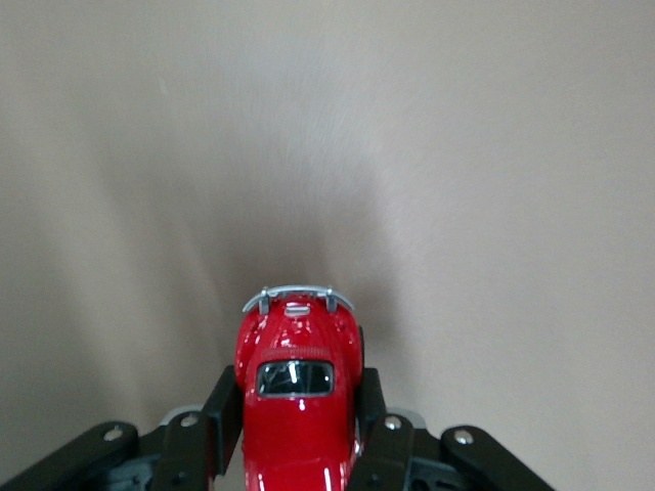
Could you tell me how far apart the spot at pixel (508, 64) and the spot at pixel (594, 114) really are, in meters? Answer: 0.051 m.
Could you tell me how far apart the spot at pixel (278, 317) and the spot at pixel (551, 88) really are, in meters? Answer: 0.174 m.
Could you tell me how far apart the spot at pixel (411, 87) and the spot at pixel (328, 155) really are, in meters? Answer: 0.053 m.
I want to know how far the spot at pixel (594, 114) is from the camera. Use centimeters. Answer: 19.9 cm.
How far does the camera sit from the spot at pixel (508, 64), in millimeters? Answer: 194 mm.
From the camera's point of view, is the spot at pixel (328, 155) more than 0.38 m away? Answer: No.
